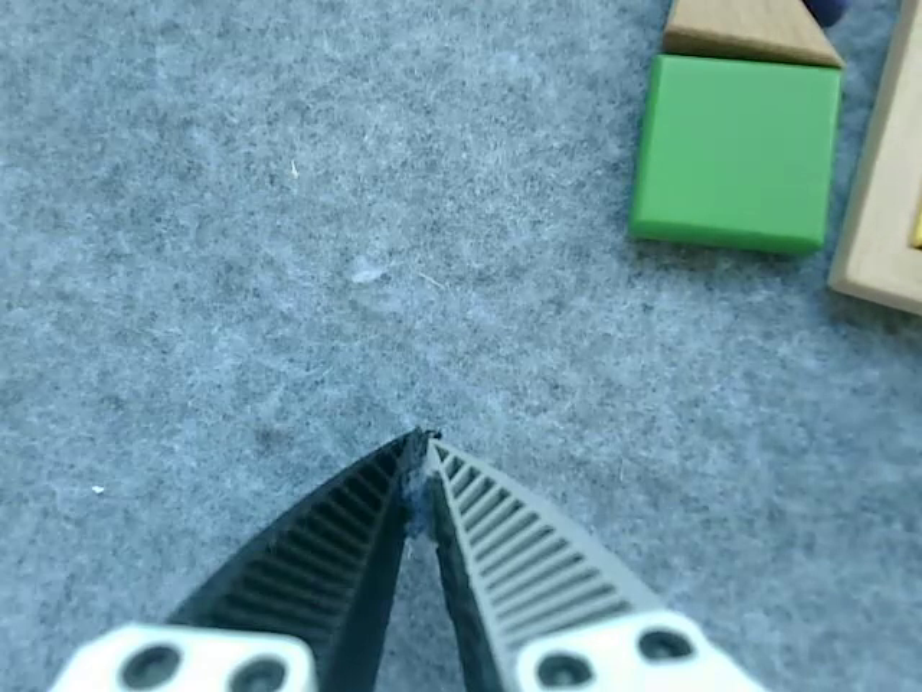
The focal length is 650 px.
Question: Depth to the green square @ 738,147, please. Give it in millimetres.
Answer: 122 mm

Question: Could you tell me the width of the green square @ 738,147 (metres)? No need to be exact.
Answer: 0.03 m

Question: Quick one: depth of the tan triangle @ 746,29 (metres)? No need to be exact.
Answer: 0.12 m

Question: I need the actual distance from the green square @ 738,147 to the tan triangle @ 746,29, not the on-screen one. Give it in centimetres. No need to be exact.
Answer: 2 cm

